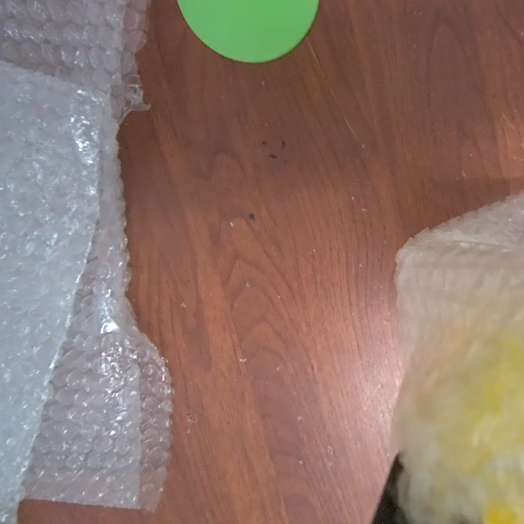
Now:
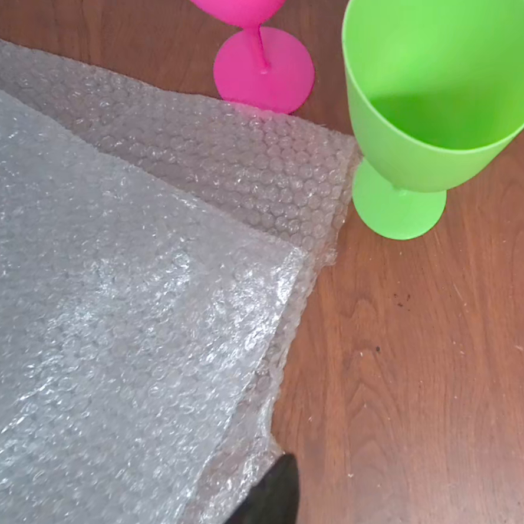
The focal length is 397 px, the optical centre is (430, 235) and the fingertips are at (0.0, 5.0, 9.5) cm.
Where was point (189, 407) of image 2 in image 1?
[19, 306]
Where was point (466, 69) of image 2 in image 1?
out of view
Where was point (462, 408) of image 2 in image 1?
[371, 277]
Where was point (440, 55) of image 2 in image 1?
out of view
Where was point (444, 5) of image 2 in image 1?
out of view
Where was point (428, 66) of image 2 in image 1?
out of view
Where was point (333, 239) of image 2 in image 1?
[133, 69]
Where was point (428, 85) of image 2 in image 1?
out of view
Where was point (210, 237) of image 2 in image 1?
out of view
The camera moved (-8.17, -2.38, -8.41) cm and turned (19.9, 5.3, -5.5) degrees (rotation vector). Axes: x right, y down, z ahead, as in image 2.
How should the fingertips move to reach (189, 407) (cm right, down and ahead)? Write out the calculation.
Match in image 1: (19, 306)
Lens distortion: small
Corrected for the turn = (19, 306) rotated by (-19.9, -5.3, 5.5) degrees = (-140, 428)
Shift in x = -140 - 189 = -329 px
Pixels from centre = -140 - 430 = -570 px
Depth = (focal length * move right - pixels from centre * move ahead) / shift = (397 * (-8.17) - (-570) * (-8.41)) / (-329) = (-3243.49 - 4793.7) / (-329) = -8037.19 / (-329) = 24.4 cm
Right of the camera ~ -14.8 cm
Down from the camera ~ 9.9 cm
Offset = (right, down, depth) - fingertips = (-14.8, 9.9, 24.4) - (0.0, 5.0, 9.5) = (-14.8, 4.9, 14.9) cm
Would the fingertips close on that exact spot? no
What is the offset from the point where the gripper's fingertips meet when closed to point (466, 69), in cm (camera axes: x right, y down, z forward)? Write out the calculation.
Match in image 1: out of view, so can't triangulate
Depth ~ 20.5 cm
Right of the camera ~ 1.9 cm
Down from the camera ~ -8.0 cm
Offset = (right, down, depth) - fingertips = (1.9, -8.0, 20.5) - (0.0, 5.0, 9.5) = (1.9, -13.0, 11.0) cm
Would the fingertips close on that exact spot? no
